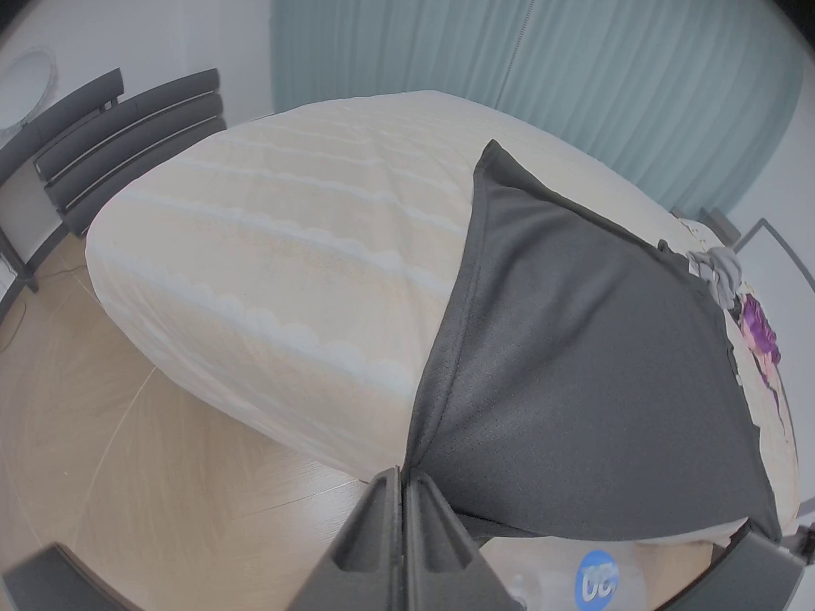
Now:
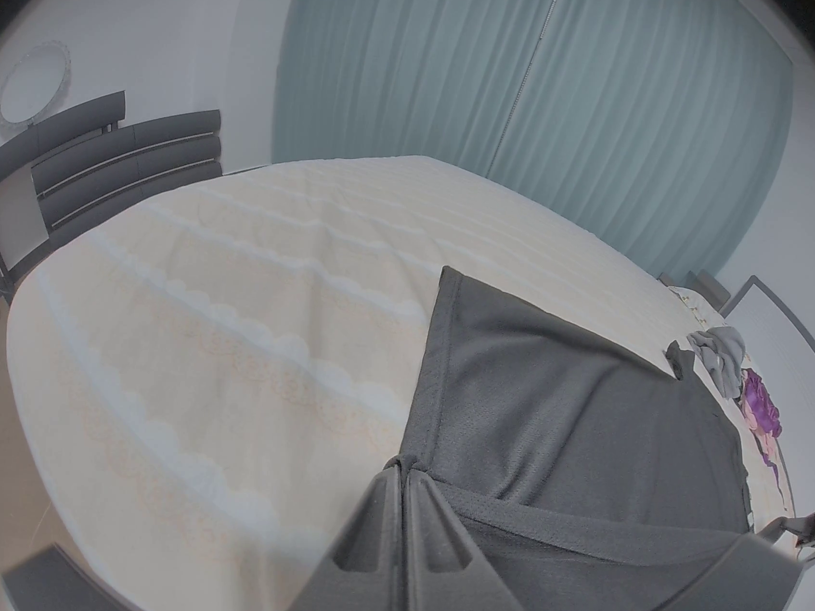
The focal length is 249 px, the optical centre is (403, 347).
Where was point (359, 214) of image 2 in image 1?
[397, 136]
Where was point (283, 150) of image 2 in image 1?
[285, 99]
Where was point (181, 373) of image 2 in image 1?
[318, 210]
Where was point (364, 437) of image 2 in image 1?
[440, 236]
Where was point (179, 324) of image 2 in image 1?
[302, 191]
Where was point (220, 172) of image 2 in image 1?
[224, 126]
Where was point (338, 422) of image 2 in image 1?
[424, 229]
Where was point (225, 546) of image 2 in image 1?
[372, 277]
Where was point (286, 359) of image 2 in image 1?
[385, 202]
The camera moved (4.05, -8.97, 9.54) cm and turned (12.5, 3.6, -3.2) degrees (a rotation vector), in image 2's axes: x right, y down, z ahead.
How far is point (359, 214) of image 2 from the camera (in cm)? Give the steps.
In image 1: (397, 136)
Lens distortion: too large to triangulate
Depth by eye ≈ 29.0 cm
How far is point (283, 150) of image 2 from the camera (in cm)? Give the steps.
In image 1: (285, 99)
Lens distortion: too large to triangulate
Depth by eye ≈ 155.8 cm
